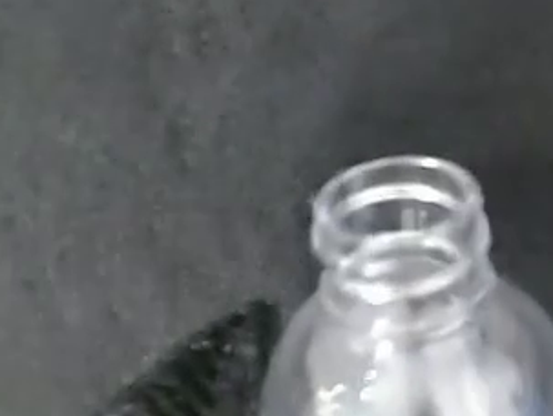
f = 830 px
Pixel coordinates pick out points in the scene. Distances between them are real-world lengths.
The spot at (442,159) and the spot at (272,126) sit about 1 in from each other.
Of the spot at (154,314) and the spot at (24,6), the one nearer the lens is the spot at (24,6).
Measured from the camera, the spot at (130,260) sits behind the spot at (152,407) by 1 in.
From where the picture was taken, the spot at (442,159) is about 5 in away.
